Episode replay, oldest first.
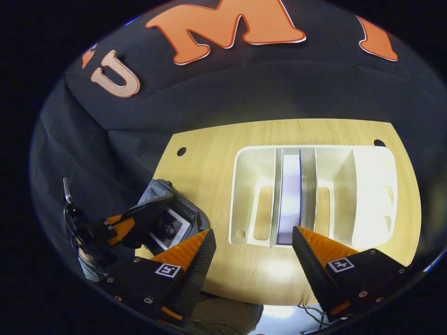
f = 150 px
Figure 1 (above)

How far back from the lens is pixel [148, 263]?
3 inches
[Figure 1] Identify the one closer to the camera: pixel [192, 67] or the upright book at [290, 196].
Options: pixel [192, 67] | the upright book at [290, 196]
the upright book at [290, 196]
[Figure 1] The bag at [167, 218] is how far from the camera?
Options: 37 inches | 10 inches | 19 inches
19 inches
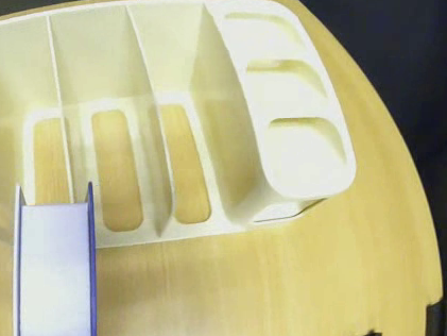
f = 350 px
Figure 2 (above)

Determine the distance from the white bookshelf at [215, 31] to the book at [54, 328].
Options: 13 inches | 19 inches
13 inches
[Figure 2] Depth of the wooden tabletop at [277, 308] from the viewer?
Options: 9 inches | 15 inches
15 inches
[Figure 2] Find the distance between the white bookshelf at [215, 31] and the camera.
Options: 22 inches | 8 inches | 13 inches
13 inches
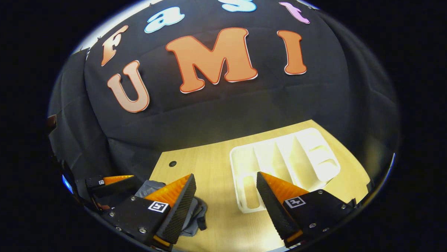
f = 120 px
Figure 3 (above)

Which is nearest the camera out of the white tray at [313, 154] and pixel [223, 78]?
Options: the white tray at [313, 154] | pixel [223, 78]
the white tray at [313, 154]
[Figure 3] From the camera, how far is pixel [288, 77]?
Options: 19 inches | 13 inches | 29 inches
19 inches
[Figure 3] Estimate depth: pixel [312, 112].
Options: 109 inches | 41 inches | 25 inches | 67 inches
25 inches
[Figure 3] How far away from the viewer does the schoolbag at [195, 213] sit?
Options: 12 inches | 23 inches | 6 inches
12 inches
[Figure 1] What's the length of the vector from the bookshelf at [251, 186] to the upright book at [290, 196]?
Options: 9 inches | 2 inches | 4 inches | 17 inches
9 inches
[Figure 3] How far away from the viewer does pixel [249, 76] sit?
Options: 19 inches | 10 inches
19 inches
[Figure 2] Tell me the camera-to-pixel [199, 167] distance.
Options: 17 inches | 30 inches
17 inches
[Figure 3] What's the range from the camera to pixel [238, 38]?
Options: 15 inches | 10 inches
15 inches
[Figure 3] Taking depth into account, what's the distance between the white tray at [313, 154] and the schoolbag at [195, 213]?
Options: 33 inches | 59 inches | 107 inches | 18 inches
18 inches
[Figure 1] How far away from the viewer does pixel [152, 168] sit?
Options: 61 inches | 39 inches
39 inches
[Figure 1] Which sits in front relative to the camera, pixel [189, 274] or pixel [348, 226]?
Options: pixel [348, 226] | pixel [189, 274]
pixel [189, 274]
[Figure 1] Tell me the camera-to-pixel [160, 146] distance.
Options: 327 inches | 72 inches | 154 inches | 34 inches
34 inches
